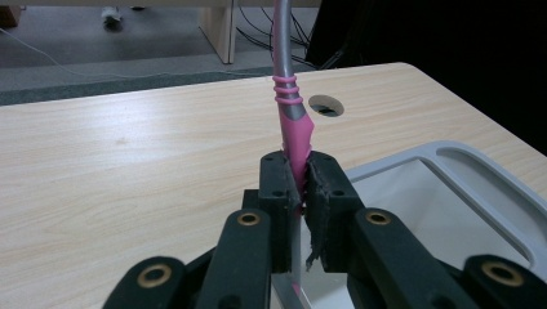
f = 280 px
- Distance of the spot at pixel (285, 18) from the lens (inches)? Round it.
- 4 in or so.
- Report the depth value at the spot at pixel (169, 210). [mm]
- Roughly 234 mm from the viewpoint.
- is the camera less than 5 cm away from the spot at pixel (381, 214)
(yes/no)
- No.
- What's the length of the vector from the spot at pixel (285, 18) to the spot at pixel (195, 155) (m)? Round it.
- That's roughly 0.21 m.
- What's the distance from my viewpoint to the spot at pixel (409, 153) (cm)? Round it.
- Approximately 15 cm.
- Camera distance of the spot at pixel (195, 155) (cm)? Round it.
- The camera is 28 cm from the spot at pixel (195, 155).
